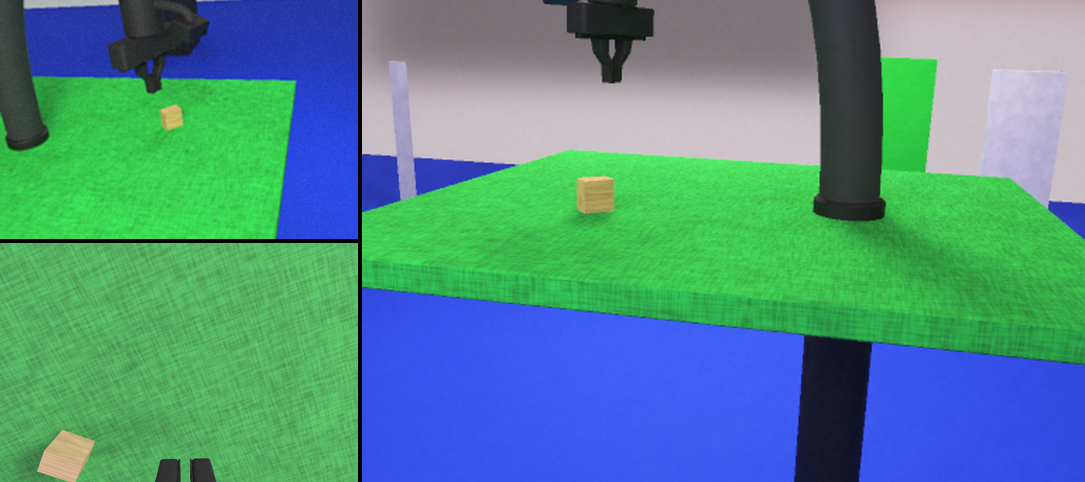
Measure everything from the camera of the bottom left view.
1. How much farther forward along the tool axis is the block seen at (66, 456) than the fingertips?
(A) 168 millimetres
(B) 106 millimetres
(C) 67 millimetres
B
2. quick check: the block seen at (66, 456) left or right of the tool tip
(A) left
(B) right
A
